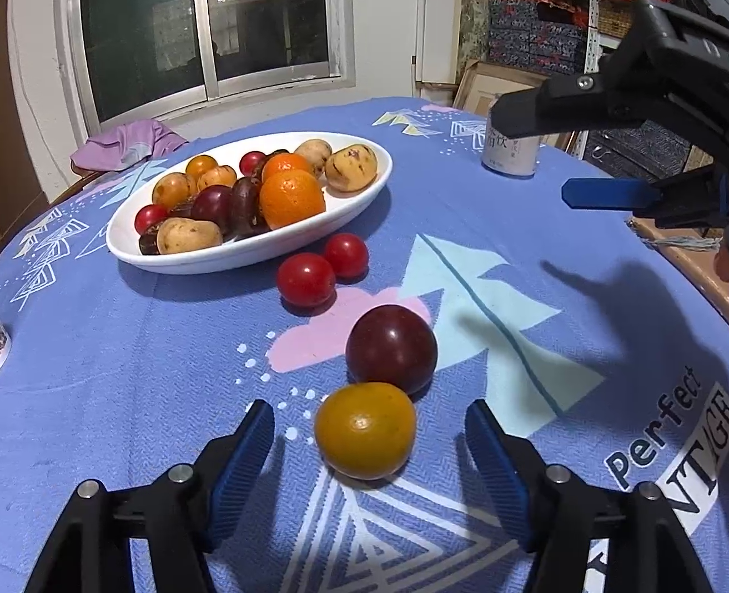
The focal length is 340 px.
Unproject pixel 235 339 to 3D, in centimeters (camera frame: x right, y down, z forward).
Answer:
(-7.2, 2.3, 17.9)

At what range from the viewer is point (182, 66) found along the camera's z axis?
1022 millimetres

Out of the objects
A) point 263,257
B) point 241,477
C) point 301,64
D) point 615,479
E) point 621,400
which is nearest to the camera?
point 241,477

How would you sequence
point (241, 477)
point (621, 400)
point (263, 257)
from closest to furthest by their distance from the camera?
point (241, 477) → point (621, 400) → point (263, 257)

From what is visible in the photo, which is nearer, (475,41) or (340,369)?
(340,369)

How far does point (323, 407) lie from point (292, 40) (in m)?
1.562

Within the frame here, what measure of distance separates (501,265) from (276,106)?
4.325 ft

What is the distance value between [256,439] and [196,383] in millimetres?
82

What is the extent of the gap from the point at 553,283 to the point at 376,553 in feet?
0.638

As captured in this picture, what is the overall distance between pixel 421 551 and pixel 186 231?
0.674 feet

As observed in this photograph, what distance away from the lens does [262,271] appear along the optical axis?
0.222 metres

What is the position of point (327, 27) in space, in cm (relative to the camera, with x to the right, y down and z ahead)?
(-16.4, -117.7, 114.2)

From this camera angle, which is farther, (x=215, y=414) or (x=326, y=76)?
(x=326, y=76)

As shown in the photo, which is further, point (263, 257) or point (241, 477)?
point (263, 257)

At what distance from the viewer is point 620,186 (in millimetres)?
144

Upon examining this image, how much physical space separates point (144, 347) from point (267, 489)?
0.397 ft

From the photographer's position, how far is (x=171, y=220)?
0.626 ft

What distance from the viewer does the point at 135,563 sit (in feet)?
0.278

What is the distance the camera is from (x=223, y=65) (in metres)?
1.085

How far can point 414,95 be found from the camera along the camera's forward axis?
1390mm

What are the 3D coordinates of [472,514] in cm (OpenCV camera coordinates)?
(4.2, 8.3, 10.7)

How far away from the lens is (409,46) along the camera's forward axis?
47.84 inches

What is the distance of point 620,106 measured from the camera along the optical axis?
67mm
